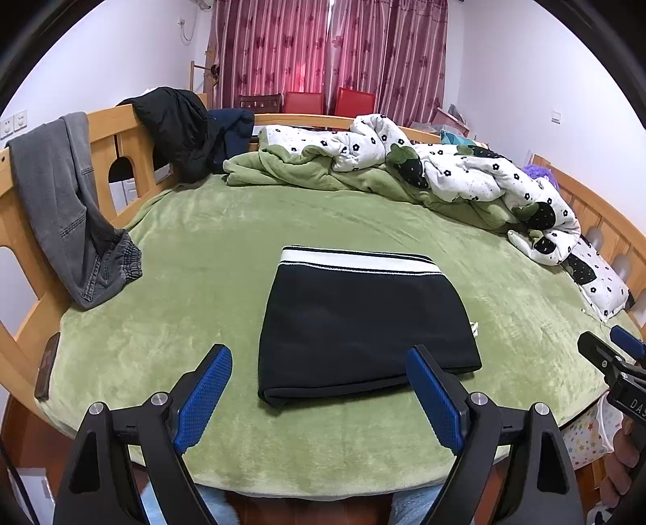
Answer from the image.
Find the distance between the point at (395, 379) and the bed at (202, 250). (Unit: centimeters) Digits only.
48.7
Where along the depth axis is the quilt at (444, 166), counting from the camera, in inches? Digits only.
29.1
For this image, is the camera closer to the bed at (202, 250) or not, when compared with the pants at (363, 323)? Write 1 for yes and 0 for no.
0
